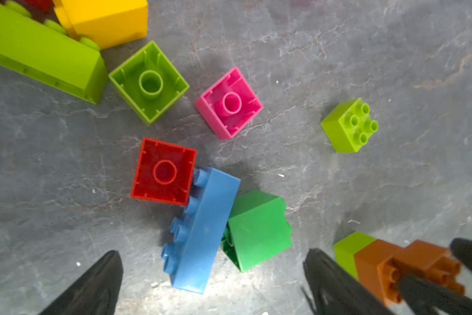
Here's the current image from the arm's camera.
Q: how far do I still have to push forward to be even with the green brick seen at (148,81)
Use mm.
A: 67
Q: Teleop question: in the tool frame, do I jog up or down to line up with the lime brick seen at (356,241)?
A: down
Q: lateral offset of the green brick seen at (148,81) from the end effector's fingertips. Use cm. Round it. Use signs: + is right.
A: -4
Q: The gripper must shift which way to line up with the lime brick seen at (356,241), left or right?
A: right
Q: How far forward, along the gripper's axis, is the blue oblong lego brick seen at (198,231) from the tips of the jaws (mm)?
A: 24
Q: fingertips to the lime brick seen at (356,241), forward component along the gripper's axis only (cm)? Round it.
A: 7
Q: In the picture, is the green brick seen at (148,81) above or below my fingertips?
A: above
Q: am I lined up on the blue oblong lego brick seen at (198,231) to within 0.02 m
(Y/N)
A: Y
